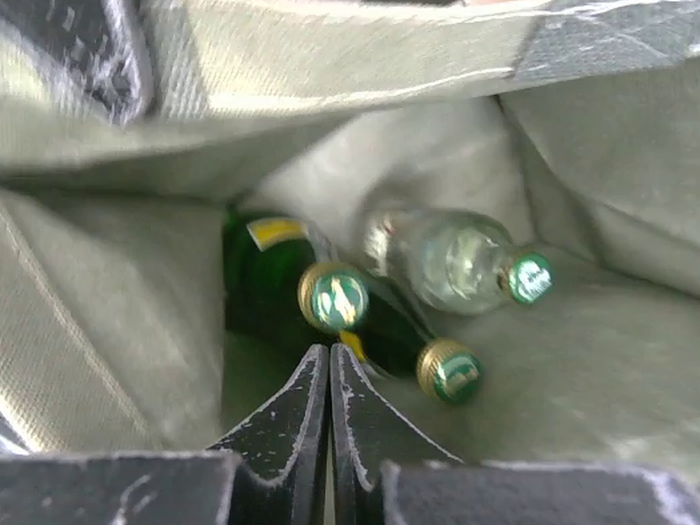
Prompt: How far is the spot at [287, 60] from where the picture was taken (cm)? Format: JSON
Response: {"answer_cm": 11.4}

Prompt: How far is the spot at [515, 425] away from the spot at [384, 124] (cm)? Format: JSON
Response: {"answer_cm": 25.3}

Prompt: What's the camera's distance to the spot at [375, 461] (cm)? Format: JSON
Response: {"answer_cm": 7.3}

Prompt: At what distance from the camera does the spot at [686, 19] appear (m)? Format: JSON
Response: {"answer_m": 0.124}

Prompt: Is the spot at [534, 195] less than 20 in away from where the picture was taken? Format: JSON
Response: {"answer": true}

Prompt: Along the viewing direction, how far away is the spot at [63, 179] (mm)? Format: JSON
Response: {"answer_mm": 155}

